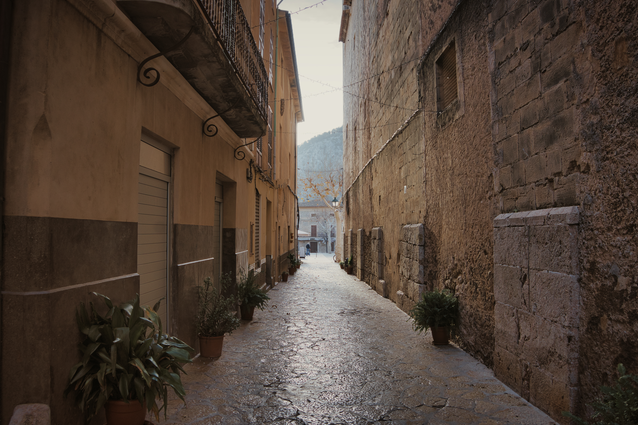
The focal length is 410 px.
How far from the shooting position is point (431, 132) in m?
7.16

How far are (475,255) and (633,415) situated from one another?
9.63 ft

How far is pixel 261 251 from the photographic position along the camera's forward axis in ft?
39.2

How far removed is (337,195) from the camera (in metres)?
35.3

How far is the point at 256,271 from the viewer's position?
33.6ft

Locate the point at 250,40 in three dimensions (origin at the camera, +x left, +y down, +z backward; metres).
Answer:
(1.19, -3.00, -7.25)

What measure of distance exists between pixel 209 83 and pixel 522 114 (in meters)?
3.52

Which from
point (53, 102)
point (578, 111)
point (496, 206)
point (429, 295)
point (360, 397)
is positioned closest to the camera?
point (53, 102)

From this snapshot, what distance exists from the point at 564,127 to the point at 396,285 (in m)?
6.65

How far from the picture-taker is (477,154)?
205 inches

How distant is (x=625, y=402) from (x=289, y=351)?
3727mm

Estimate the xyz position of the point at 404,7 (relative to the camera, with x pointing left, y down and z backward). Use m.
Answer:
(-1.90, -4.53, -9.15)

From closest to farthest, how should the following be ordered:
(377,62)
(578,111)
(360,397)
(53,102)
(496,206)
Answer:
(53,102) < (578,111) < (360,397) < (496,206) < (377,62)

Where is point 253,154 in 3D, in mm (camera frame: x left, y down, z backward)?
(1503, -1345, -9577)

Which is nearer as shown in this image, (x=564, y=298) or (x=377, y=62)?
(x=564, y=298)

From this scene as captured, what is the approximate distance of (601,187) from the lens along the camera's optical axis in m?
3.02

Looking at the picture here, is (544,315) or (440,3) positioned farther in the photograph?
(440,3)

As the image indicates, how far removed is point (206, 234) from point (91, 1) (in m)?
3.40

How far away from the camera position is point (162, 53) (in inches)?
139

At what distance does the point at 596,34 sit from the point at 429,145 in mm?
4190

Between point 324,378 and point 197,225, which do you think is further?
point 197,225

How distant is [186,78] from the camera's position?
478 cm

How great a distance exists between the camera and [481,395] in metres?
3.90
